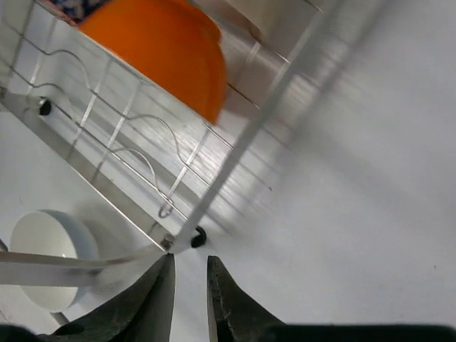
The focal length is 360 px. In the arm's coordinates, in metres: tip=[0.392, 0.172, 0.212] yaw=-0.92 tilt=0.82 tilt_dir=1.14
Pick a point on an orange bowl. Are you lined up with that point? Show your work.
Orange bowl: pixel (165, 38)
Going straight down, the gripper lands at: (300, 204)
Offset right in the image ≈ -0.059 m
Offset up in the image ≈ 0.115 m
Image right, in the arm's axes = (cos(yaw), sin(yaw)) = (cos(-0.92), sin(-0.92)) = (0.606, -0.796)
Image up, in the arm's axes = (-sin(yaw), cos(yaw)) = (0.796, 0.606)
Move = offset right × image right + offset up × image up = -0.059 × (0.606, -0.796) + 0.115 × (0.796, 0.606) = (0.056, 0.117) m
New position = tip + move = (0.392, 0.172) + (0.056, 0.117) = (0.448, 0.289) m
Length of the move = √(0.056² + 0.117²) = 0.130 m
Lined up (within 0.02 m)? 0.130 ≥ 0.02, so no
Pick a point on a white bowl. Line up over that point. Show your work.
White bowl: pixel (43, 233)
Going straight down, the gripper lands at: (300, 204)
Offset right in the image ≈ -0.278 m
Offset up in the image ≈ -0.043 m
Image right, in the arm's axes = (cos(yaw), sin(yaw)) = (cos(-0.92), sin(-0.92)) = (0.606, -0.796)
Image up, in the arm's axes = (-sin(yaw), cos(yaw)) = (0.796, 0.606)
Move = offset right × image right + offset up × image up = -0.278 × (0.606, -0.796) + (-0.043) × (0.796, 0.606) = (-0.203, 0.195) m
New position = tip + move = (0.392, 0.172) + (-0.203, 0.195) = (0.189, 0.367) m
Length of the move = √((-0.203)² + 0.195²) = 0.281 m
Lined up to begin with (within 0.02 m)? 0.281 ≥ 0.02, so no
